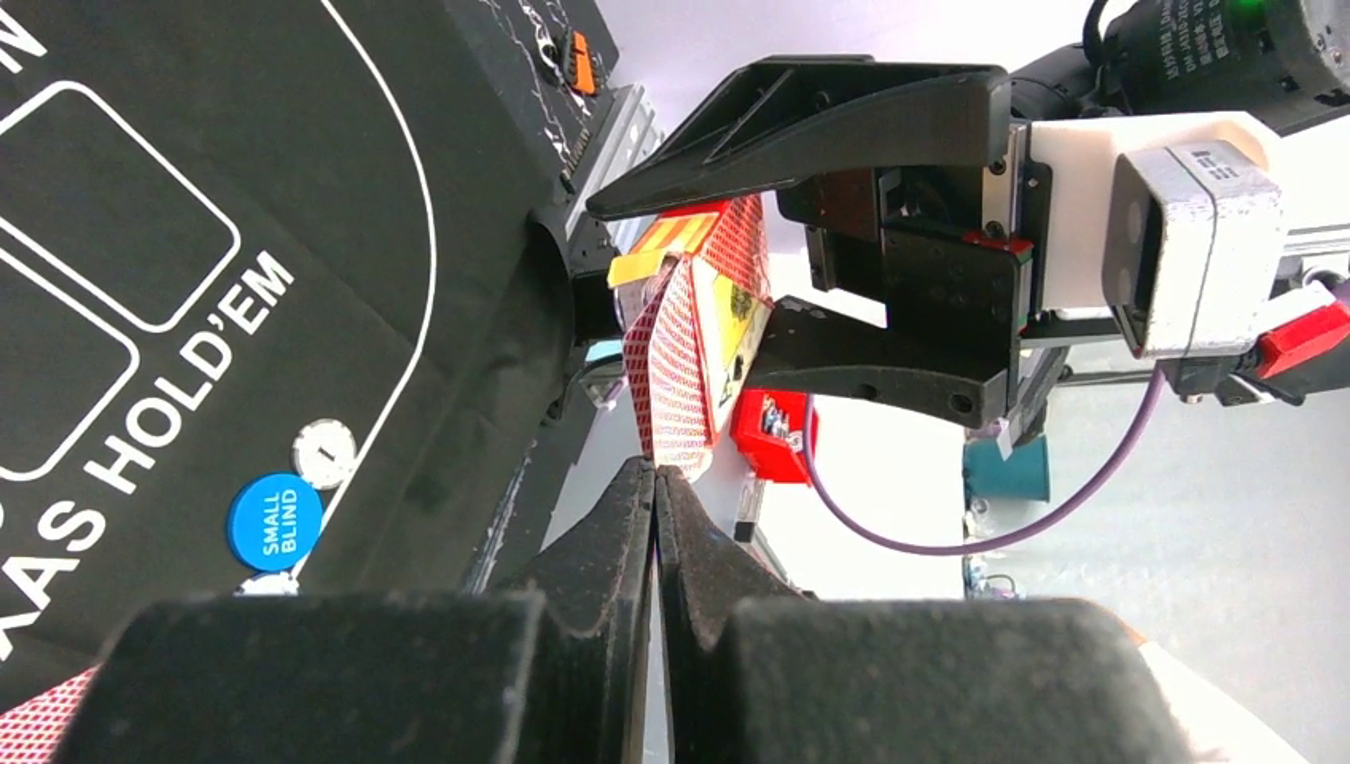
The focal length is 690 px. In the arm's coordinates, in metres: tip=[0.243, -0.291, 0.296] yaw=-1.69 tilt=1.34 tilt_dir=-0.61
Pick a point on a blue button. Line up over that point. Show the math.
Blue button: pixel (274, 521)
Spot straight below the gripper: (31, 480)
Gap right in the image ~ 0.102 m
Gap up in the image ~ -0.019 m
Image right, in the arm's axes = (cos(yaw), sin(yaw)) = (cos(-1.69), sin(-1.69)) = (-0.119, -0.993)
Image up, in the arm's axes = (-sin(yaw), cos(yaw)) = (0.993, -0.119)
Move = gap right * image right + gap up * image up = 0.102 * (-0.119, -0.993) + (-0.019) * (0.993, -0.119) = (-0.031, -0.099) m
Target = tip + move = (0.243, -0.291) + (-0.031, -0.099) = (0.212, -0.390) m
Length of the move = sqrt((-0.031)**2 + (-0.099)**2) = 0.104 m
Lined up before the move (within 0.02 m)? 0.104 >= 0.02, so no
